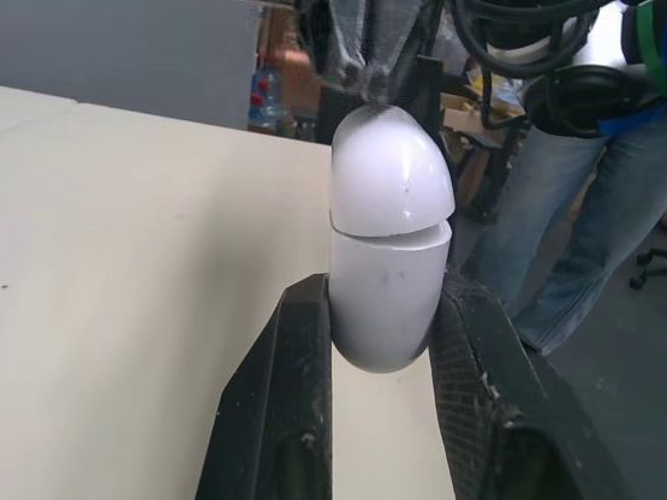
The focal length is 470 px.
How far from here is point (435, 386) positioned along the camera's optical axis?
80 mm

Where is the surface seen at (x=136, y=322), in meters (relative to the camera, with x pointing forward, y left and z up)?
(0.232, 0.097, -0.036)

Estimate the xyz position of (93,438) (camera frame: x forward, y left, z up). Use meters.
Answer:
(0.173, 0.088, -0.069)

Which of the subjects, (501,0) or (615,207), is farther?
(615,207)

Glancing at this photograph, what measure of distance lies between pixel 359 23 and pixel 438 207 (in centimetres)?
3.1

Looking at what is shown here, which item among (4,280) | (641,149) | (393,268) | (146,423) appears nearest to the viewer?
(393,268)

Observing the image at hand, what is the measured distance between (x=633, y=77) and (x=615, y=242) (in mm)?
740

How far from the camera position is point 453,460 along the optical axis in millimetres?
73

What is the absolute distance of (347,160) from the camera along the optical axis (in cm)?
7.6

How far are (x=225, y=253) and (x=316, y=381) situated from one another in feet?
0.826

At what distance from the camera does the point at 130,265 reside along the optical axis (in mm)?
275

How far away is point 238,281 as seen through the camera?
11.00 inches

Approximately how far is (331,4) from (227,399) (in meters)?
0.061

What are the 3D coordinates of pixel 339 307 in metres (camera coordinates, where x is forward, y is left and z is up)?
(0.081, -0.001, -0.010)

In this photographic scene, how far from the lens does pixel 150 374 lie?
20.4 cm

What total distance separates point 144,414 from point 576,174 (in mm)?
877

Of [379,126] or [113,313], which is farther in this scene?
[113,313]

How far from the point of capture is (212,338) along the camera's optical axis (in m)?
0.232

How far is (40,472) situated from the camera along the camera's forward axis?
0.517ft

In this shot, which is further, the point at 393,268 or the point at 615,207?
the point at 615,207

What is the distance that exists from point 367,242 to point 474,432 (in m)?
0.032

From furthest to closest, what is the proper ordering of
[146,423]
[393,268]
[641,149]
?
[641,149] > [146,423] > [393,268]

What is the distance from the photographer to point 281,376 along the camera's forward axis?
66mm
